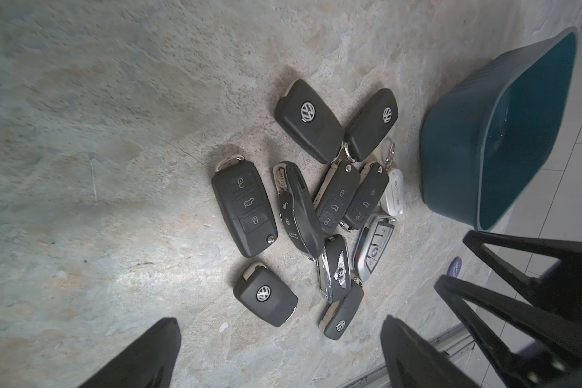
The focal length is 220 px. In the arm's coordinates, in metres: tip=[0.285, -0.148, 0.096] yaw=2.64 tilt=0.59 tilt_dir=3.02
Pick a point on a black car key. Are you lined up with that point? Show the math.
Black car key: pixel (236, 181)
Going straight down, the gripper lands at: (220, 247)
Gap right in the picture ~ 0.008 m
Gap up in the picture ~ 0.048 m
Picture right, in the arm's axes = (cos(yaw), sin(yaw)) = (cos(2.64), sin(2.64)) = (-0.877, 0.481)
Picture up, in the arm's axes = (-sin(yaw), cos(yaw)) = (-0.481, -0.877)
Move = gap right * picture right + gap up * picture up = 0.008 * (-0.877, 0.481) + 0.048 * (-0.481, -0.877) = (-0.030, -0.038) m
Target = tip + move = (0.285, -0.148) + (-0.030, -0.038) = (0.255, -0.186) m
Length of the move = sqrt((-0.030)**2 + (-0.038)**2) = 0.048 m
Lined up (within 0.02 m)? 0.048 >= 0.02, so no
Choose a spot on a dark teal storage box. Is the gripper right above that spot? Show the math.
Dark teal storage box: pixel (465, 190)
Going straight down, the gripper lands at: (220, 247)
Gap right in the picture ~ 0.244 m
Gap up in the picture ~ 0.022 m
Picture right, in the arm's axes = (cos(yaw), sin(yaw)) = (cos(2.64), sin(2.64)) = (-0.877, 0.481)
Picture up, in the arm's axes = (-sin(yaw), cos(yaw)) = (-0.481, -0.877)
Move = gap right * picture right + gap up * picture up = 0.244 * (-0.877, 0.481) + 0.022 * (-0.481, -0.877) = (-0.225, 0.098) m
Target = tip + move = (0.285, -0.148) + (-0.225, 0.098) = (0.060, -0.050) m
Length of the move = sqrt((-0.225)**2 + 0.098**2) = 0.245 m
Lined up (within 0.02 m)? 0.245 >= 0.02, so no
